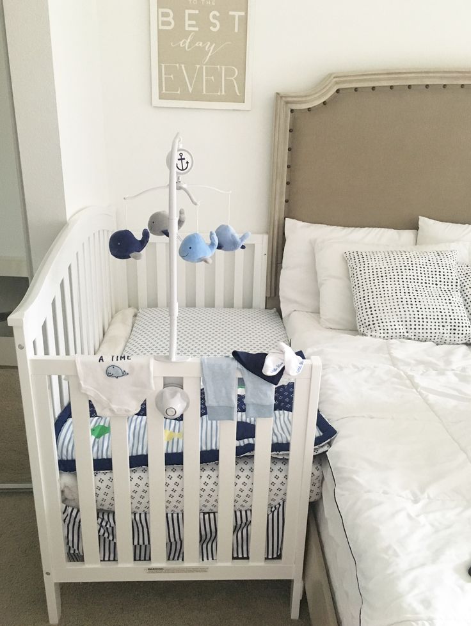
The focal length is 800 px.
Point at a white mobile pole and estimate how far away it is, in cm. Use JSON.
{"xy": [172, 248], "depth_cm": 206.3}
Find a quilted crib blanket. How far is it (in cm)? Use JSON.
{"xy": [178, 434], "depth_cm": 233.5}
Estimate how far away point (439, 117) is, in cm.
326.7
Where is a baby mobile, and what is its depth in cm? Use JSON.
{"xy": [170, 231], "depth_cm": 207.6}
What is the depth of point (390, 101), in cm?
324.9
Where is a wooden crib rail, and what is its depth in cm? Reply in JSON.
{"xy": [158, 484], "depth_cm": 223.4}
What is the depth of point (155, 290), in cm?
355.0
